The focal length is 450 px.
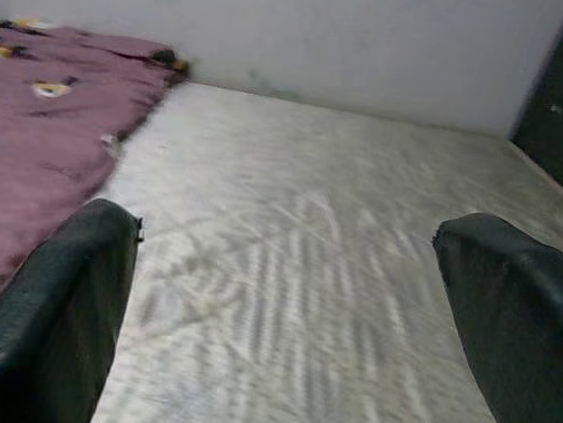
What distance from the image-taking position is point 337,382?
0.545 m

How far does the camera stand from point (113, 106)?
103.0cm

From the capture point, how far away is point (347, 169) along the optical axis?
1.062 metres

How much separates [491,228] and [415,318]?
619 millimetres

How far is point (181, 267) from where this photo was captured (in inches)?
25.98

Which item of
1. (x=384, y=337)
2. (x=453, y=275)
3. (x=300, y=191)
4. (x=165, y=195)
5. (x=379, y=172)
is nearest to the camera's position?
(x=453, y=275)

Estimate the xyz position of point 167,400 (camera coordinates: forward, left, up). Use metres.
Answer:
(0.478, 0.120, -0.199)

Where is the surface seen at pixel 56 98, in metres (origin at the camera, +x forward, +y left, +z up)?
(1.012, 0.514, 0.257)

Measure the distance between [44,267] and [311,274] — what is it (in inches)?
25.72

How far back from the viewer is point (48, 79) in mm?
1086

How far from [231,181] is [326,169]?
24.4 cm

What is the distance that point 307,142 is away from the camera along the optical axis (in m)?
1.156

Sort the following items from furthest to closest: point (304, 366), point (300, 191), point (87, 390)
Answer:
1. point (300, 191)
2. point (304, 366)
3. point (87, 390)

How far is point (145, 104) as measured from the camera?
3.621 ft

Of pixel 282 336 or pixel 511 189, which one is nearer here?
pixel 282 336

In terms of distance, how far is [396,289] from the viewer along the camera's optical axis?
2.364 ft

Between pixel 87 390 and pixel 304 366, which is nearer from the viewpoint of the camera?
pixel 87 390

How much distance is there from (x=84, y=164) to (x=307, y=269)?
0.442 metres

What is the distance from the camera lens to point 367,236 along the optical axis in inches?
32.83

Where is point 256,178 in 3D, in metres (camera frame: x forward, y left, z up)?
(0.938, 0.051, 0.068)

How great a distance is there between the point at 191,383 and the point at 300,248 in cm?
31.8

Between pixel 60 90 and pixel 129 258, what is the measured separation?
3.651 feet

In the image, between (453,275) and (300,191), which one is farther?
(300,191)
